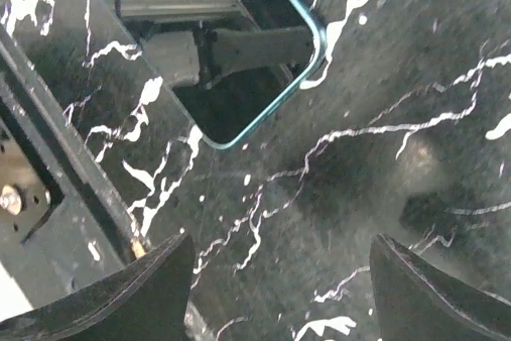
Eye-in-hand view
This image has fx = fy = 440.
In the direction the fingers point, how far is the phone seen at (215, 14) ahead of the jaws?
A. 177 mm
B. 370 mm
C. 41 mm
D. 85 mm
D
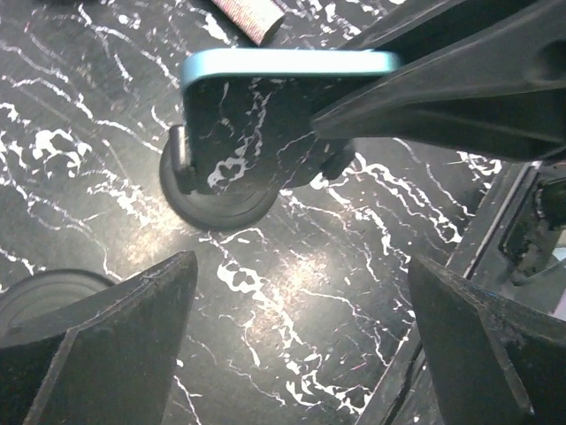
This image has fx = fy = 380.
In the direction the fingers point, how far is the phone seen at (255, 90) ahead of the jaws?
18 mm
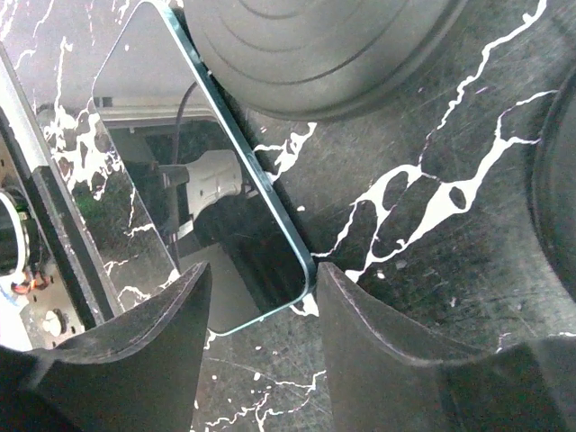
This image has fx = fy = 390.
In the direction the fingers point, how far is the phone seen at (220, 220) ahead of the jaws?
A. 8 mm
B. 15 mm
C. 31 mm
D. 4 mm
C
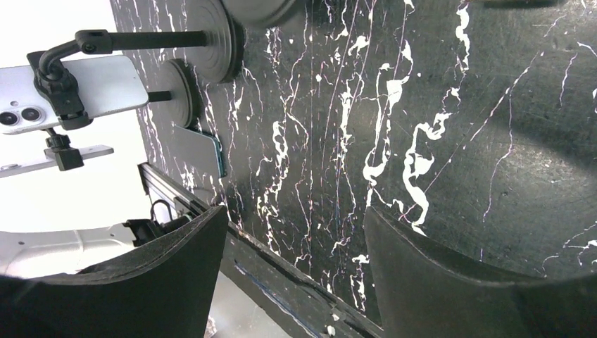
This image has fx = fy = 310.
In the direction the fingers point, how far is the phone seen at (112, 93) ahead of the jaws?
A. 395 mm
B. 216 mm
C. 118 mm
B
